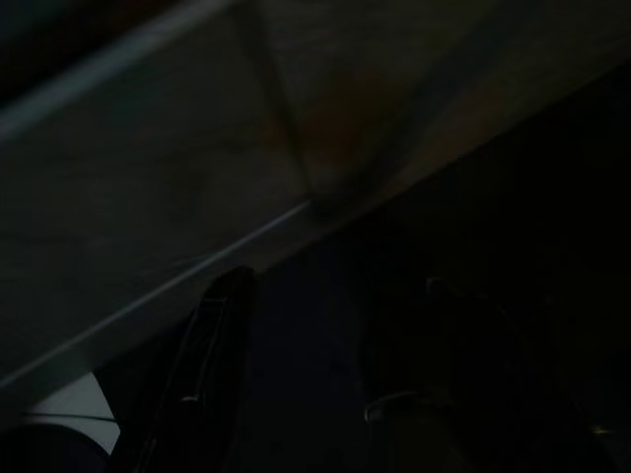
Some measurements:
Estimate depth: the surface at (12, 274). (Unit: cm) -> 14.1 cm.
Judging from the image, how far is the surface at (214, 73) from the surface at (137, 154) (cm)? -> 3.9 cm.
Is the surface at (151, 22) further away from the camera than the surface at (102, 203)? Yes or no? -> No.
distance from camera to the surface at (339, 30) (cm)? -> 14.8 cm.
